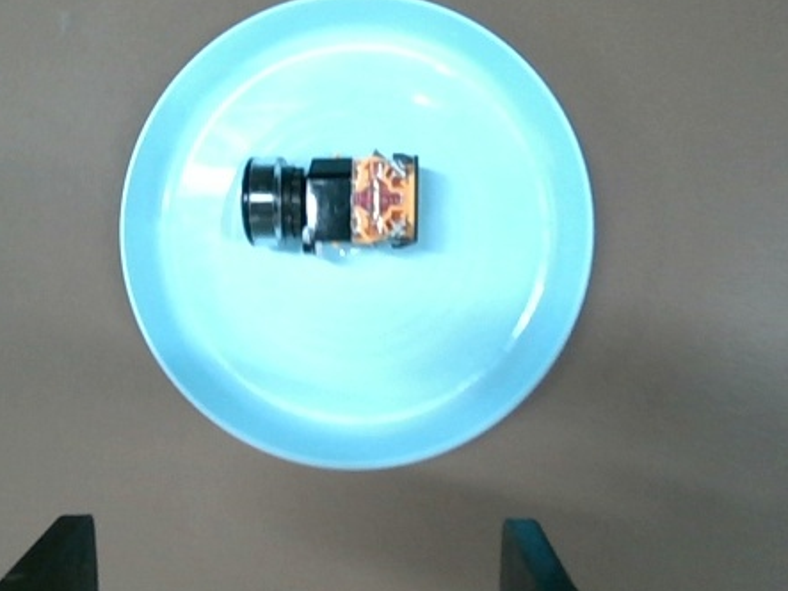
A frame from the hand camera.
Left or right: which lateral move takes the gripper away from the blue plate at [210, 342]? right
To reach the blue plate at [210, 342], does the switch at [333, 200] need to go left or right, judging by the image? left
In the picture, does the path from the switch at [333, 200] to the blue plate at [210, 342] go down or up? down
